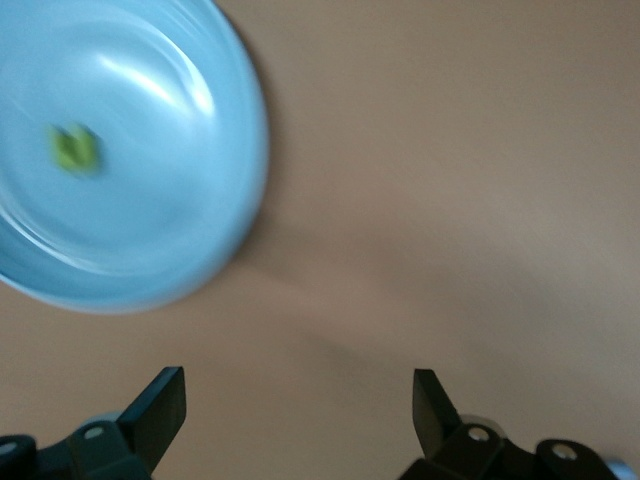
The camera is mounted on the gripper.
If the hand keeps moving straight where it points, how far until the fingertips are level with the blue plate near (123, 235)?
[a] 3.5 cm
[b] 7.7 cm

b

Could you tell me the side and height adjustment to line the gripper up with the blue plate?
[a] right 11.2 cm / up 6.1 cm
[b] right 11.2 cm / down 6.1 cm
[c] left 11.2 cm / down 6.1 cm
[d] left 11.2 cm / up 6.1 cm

d

